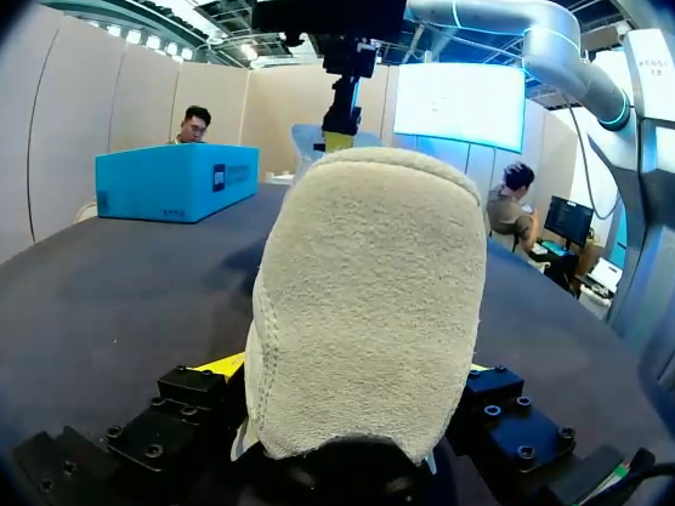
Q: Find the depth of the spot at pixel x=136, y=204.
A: About 0.38 meters.
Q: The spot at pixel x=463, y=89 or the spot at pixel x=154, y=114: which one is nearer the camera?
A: The spot at pixel x=463, y=89.
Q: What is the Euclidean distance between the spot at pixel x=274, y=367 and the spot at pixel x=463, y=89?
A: About 2.04 meters.
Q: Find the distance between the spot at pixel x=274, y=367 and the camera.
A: About 0.06 meters.
